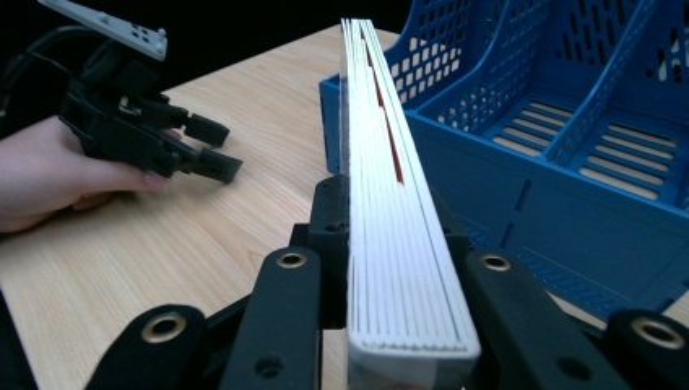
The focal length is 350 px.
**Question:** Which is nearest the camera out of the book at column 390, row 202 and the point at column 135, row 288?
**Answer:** the book at column 390, row 202

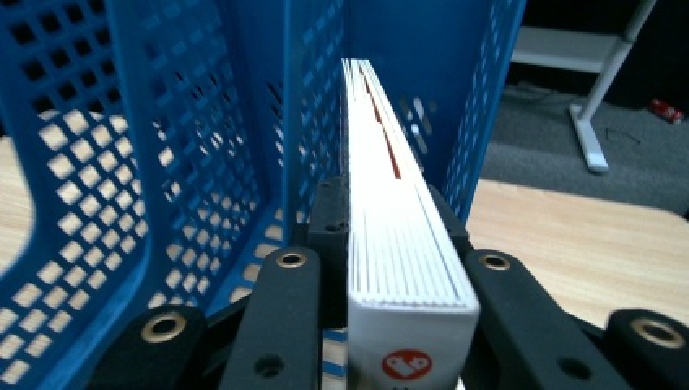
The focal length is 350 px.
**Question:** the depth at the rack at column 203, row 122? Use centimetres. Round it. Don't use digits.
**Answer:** twenty-four centimetres

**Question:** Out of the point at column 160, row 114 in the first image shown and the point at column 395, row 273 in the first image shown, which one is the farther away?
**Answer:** the point at column 160, row 114 in the first image shown

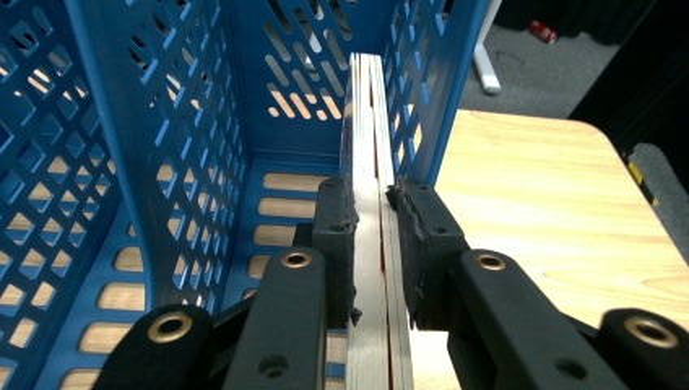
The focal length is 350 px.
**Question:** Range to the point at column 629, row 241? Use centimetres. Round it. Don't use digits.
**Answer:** twenty-seven centimetres

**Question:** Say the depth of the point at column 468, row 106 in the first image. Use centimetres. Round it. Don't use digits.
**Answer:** thirty centimetres

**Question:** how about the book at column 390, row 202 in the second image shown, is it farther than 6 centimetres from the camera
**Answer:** yes

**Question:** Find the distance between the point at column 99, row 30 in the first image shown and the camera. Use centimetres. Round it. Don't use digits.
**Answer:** twenty-three centimetres

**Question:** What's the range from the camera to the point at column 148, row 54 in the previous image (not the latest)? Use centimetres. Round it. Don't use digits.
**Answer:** eighteen centimetres

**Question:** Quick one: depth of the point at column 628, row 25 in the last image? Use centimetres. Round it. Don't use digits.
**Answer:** one hundred seventy-one centimetres

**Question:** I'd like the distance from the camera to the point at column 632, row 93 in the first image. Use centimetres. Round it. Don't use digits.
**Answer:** thirty-five centimetres

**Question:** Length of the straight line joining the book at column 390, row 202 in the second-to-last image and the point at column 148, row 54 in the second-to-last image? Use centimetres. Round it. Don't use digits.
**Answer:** seventeen centimetres

